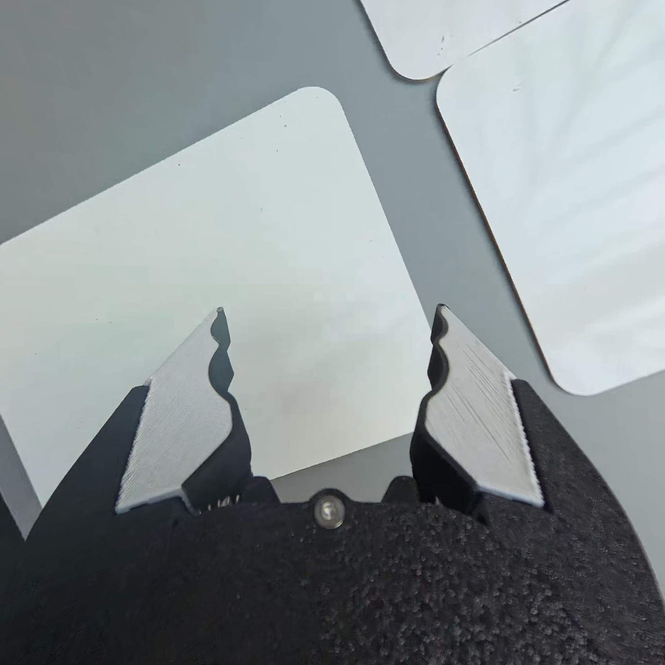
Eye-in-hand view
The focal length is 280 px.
Distance between the point at column 148, row 161 and the point at column 526, row 394 please
A: 48.9 inches
B: 10.6 inches
C: 29.4 inches
D: 17.7 inches
B
what is distance between the point at column 480, row 479 and the point at column 196, row 124
A: 15.0 inches
B: 10.3 inches
B
What's farther from the viewpoint: the point at column 480, row 479 or the point at column 379, row 317?
A: the point at column 379, row 317
B: the point at column 480, row 479
A
Where along the depth axis is the point at column 47, row 70, counting from the camera?
A: 4.8 inches
B: 8.2 inches
B
